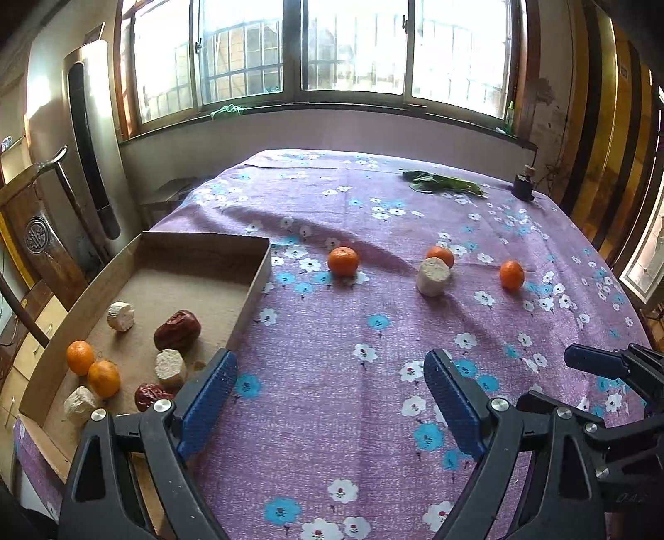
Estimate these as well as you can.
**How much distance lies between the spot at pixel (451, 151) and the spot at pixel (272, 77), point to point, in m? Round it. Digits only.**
1.13

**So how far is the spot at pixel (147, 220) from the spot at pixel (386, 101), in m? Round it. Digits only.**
1.60

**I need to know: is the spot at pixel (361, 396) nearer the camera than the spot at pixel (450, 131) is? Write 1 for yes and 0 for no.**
1

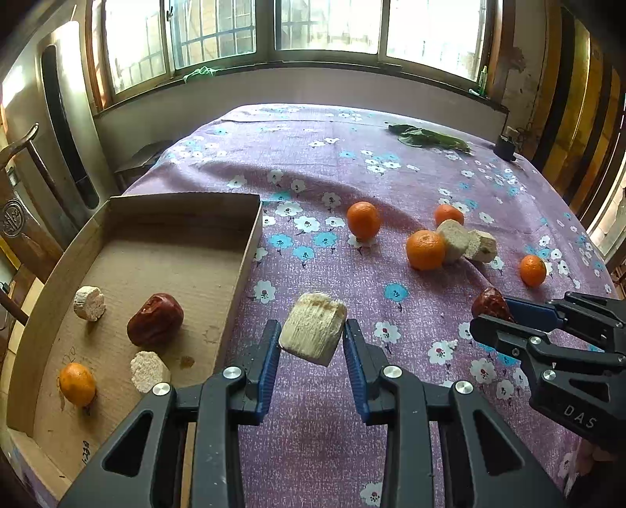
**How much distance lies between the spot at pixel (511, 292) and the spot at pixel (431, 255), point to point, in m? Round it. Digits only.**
0.11

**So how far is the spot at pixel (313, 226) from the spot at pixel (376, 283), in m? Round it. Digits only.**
0.09

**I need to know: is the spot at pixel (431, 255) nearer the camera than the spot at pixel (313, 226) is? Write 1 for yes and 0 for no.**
1

